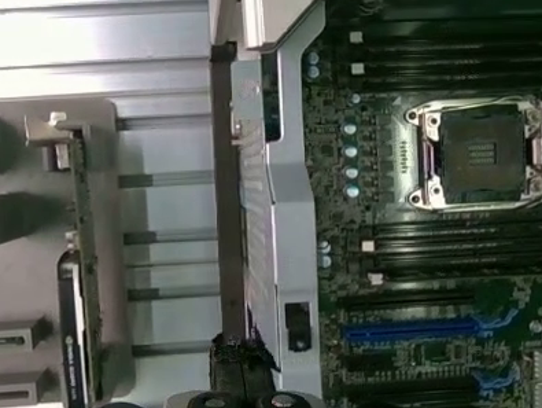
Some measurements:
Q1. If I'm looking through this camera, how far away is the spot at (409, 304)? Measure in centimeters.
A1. Somewhere near 37.6cm.

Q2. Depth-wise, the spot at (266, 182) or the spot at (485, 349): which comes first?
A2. The spot at (266, 182), I think.

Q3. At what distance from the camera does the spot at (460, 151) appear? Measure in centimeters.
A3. It's about 37.7cm away.

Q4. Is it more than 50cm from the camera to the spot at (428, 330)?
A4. no

